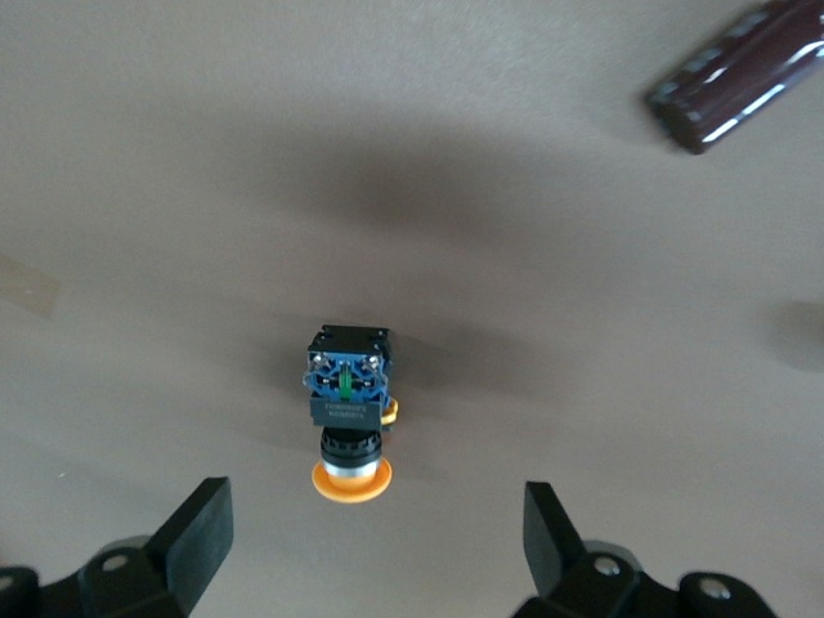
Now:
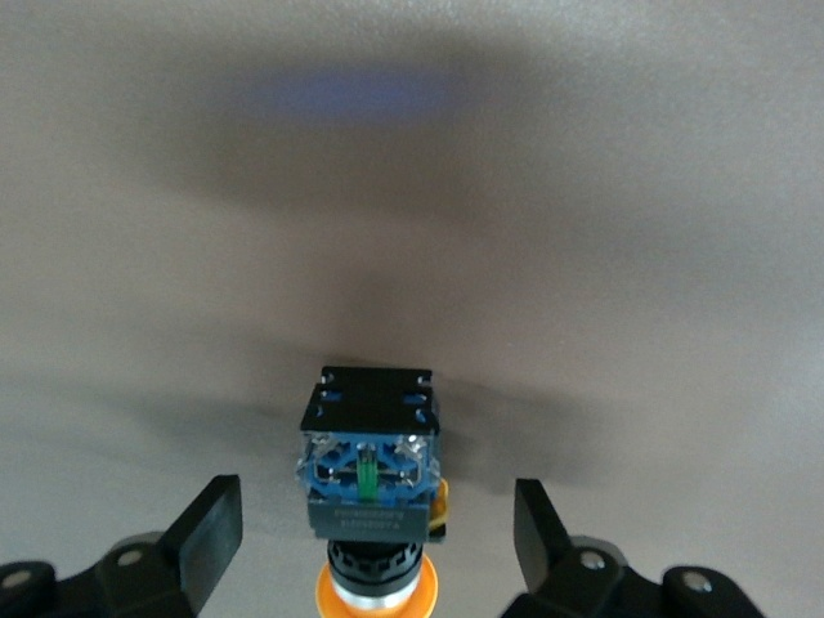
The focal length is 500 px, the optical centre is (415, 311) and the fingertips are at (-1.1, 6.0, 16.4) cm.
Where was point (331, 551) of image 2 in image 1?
[322, 438]
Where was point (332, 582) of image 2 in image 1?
[323, 461]
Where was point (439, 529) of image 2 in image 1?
[390, 427]
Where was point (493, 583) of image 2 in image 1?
[432, 491]
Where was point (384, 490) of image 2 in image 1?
[355, 391]
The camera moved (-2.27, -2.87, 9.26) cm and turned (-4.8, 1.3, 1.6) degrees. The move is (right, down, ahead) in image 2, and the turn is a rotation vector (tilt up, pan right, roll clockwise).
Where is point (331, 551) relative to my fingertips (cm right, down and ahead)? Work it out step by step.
In image 1: (322, 438)
Lens distortion: small
Corrected for the turn = (322, 438) rotated by (4.8, -1.3, -1.6) degrees = (315, 397)
Parallax in y = 397 - 551 = -154 px
Pixels from centre = 397 - 311 = 86 px
Depth = (focal length · move down - pixels from centre · move ahead) / parallax = (500 · (-2.87) - 86 · 9.26) / (-154) = (-1435 - 796.36) / (-154) = -2231.36 / (-154) = 14.5 cm
Right of the camera = (x - centre x) · depth / focal length = (331 - 415) · 14.5 / 500 = -2.4 cm
Down from the camera = (y - centre y) · depth / focal length = (551 - 311) · 14.5 / 500 = 7.0 cm
From the fingertips = (right, down, depth) - fingertips = (-2.4, 7.0, 14.5) - (-1.1, 6.0, 16.4) = (-1.3, 1.0, -1.9) cm
Is that point where the fingertips would close? yes
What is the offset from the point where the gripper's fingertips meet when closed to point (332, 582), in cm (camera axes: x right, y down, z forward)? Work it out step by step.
In image 1: (323, 461)
Lens distortion: small
Corrected for the turn = (323, 461) rotated by (4.8, -1.3, -1.6) degrees = (317, 420)
Parallax in y = 420 - 582 = -162 px
Pixels from centre = 420 - 311 = 109 px
Depth = (focal length · move down - pixels from centre · move ahead) / parallax = (500 · (-2.87) - 109 · 9.26) / (-162) = (-1435 - 1009.34) / (-162) = -2444.34 / (-162) = 15.1 cm
Right of the camera = (x - centre x) · depth / focal length = (332 - 415) · 15.1 / 500 = -2.5 cm
Down from the camera = (y - centre y) · depth / focal length = (582 - 311) · 15.1 / 500 = 8.2 cm
From the fingertips = (right, down, depth) - fingertips = (-2.5, 8.2, 15.1) - (-1.1, 6.0, 16.4) = (-1.4, 2.2, -1.3) cm
Is that point where the fingertips would close? no
